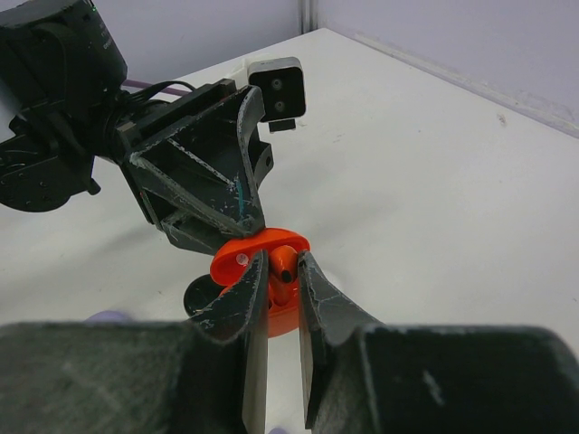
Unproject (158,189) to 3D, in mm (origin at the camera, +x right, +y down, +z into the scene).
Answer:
(-69, -15, 186)

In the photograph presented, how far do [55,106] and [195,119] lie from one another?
101 millimetres

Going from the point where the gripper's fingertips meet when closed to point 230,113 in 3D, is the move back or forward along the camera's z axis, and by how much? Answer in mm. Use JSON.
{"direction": "forward", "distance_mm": 74}

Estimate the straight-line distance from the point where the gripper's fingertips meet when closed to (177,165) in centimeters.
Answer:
9.0

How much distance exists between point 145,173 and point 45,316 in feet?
0.816

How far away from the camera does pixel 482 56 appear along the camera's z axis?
52.8 centimetres

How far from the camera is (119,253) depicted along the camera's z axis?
380 mm

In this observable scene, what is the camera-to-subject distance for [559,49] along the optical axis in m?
0.446

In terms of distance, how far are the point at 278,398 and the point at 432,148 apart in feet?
1.205

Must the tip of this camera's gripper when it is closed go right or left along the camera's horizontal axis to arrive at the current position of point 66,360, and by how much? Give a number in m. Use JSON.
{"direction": "left", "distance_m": 0.019}

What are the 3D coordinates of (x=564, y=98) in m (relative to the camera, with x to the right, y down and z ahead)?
(0.368, -0.160, 0.467)

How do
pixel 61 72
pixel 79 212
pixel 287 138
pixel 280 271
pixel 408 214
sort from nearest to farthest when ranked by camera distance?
1. pixel 280 271
2. pixel 61 72
3. pixel 408 214
4. pixel 79 212
5. pixel 287 138

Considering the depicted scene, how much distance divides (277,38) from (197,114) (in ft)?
2.171

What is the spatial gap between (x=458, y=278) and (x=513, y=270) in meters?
0.056

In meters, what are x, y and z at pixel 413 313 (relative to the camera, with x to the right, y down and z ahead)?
(0.112, 0.086, 0.318)

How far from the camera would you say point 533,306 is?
31.6 cm

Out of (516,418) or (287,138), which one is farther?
(287,138)

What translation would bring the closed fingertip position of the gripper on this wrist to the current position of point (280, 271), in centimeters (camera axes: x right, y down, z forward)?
(-0.2, 0.6, 0.2)

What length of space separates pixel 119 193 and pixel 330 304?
426mm

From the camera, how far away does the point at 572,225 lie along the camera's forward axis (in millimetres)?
374

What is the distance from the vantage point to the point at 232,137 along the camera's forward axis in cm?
21.4

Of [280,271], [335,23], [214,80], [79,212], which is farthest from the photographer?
[335,23]

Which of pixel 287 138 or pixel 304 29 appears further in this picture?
pixel 304 29

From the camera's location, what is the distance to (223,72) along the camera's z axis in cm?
65.3

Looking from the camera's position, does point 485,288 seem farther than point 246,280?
Yes

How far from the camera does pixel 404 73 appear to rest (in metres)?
0.615

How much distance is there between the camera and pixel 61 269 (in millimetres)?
370
